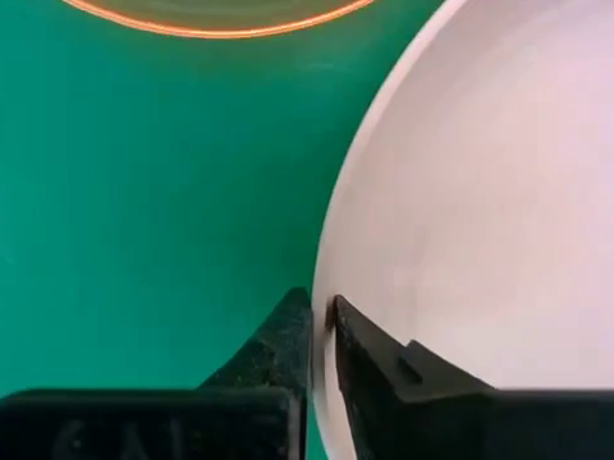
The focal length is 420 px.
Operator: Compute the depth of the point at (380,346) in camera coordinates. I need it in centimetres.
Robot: approx. 7.4 cm
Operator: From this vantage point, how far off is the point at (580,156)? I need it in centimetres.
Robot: approx. 12.0 cm
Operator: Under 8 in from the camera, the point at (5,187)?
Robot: yep
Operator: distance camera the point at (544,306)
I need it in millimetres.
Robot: approx. 131 mm
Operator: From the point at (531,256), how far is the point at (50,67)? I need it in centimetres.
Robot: approx. 14.8 cm
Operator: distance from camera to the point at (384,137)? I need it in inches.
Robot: approx. 4.3 in
